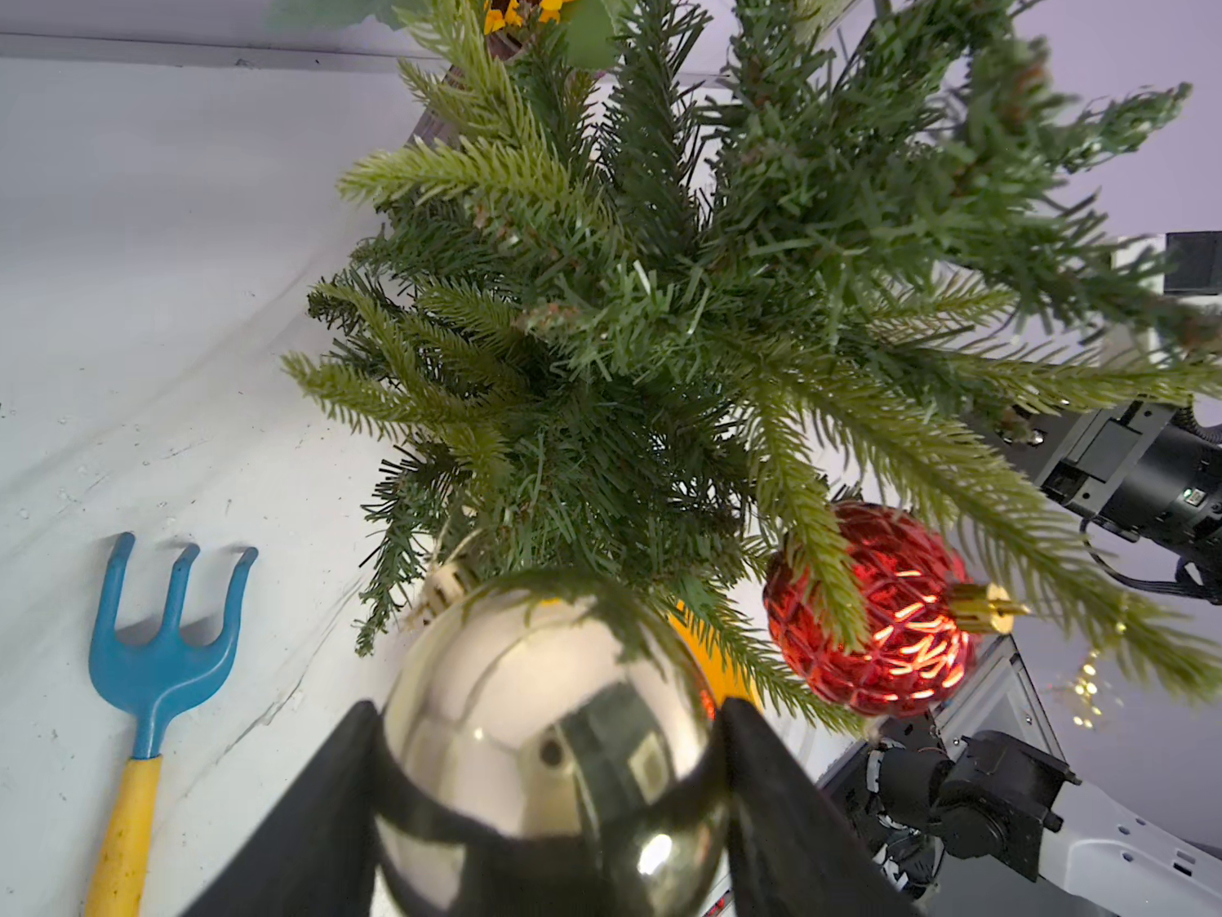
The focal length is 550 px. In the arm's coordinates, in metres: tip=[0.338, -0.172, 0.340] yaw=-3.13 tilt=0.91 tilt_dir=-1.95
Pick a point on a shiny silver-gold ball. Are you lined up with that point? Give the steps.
Shiny silver-gold ball: pixel (533, 666)
Going straight down, the gripper lands at: (558, 731)
Gap right in the picture ≈ -0.015 m
Gap up in the picture ≈ 0.011 m
Picture right, in the arm's axes = (cos(yaw), sin(yaw)) = (cos(-3.13), sin(-3.13)) = (-1.000, -0.012)
Picture up, in the arm's axes = (-sin(yaw), cos(yaw)) = (0.012, -1.000)
Move = gap right × picture right + gap up × picture up = -0.015 × (-1.000, -0.012) + 0.011 × (0.012, -1.000) = (0.015, -0.011) m
Goal = tip + move = (0.338, -0.172) + (0.015, -0.011) = (0.353, -0.183) m
Distance to move = √(0.015² + (-0.011)²) = 0.019 m
Lined up (within 0.02 m)? 0.019 < 0.02, so yes
